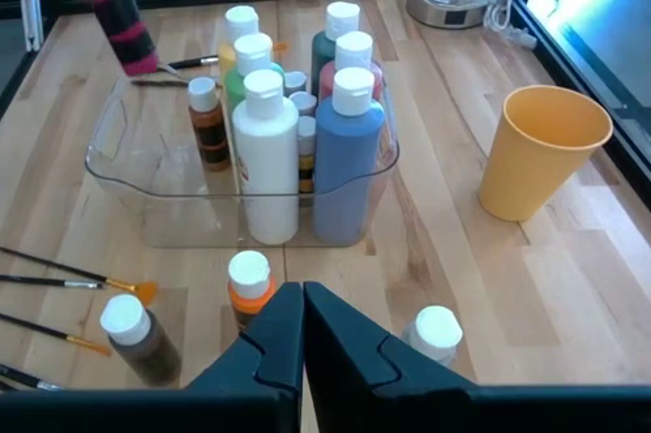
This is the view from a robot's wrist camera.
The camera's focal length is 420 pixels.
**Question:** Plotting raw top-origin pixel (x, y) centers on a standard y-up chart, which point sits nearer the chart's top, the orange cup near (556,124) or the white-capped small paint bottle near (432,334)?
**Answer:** The white-capped small paint bottle

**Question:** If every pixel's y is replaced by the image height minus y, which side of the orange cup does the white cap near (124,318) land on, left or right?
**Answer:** Left

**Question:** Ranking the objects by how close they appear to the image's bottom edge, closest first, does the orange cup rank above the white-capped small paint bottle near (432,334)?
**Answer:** No

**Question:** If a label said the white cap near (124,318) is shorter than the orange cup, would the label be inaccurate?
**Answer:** No

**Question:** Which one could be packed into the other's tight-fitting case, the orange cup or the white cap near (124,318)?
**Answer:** The white cap

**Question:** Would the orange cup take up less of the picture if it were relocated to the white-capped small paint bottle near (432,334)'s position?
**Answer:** No

